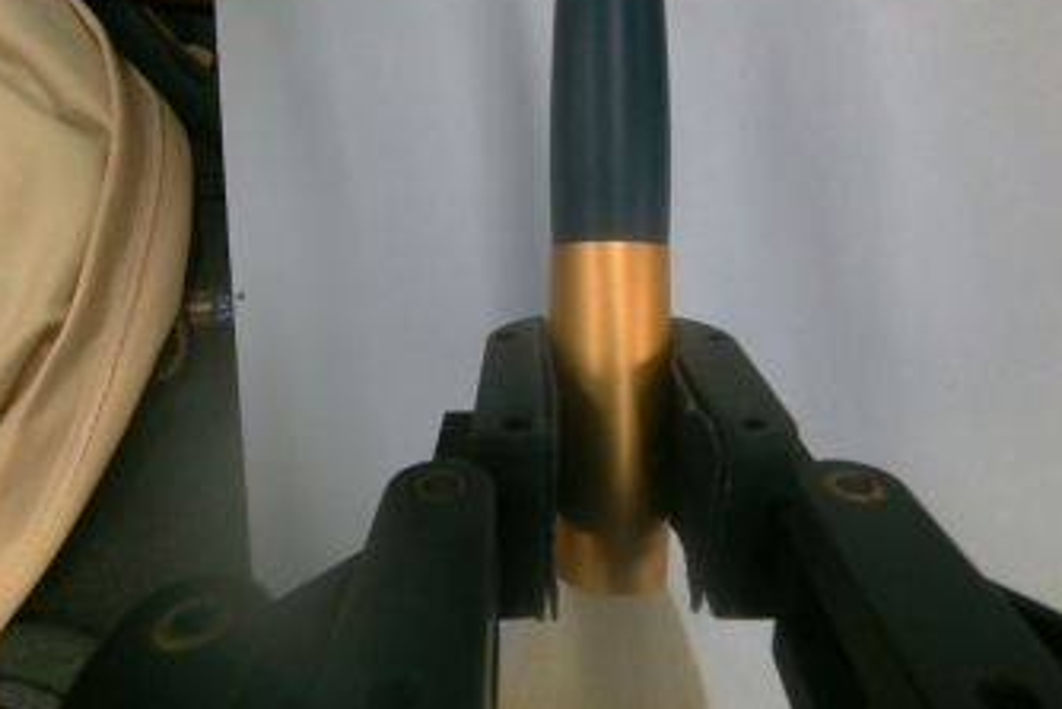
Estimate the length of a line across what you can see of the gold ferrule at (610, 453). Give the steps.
Physical span ≈ 4.1 cm
Endpoints: (610, 243), (610, 592)
Apparent span = 592 - 243 = 349 px
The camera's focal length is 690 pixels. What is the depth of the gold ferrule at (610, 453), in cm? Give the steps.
Distance = focal length × physical span / apparent span = 690 × 4.1 / 349 = 8.1 cm
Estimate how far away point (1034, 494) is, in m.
0.163
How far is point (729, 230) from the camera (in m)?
0.178
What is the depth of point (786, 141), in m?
0.179
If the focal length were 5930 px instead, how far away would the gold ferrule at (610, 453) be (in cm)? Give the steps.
Distance = focal length × physical span / apparent span = 5930 × 4.1 / 349 = 69.7 cm
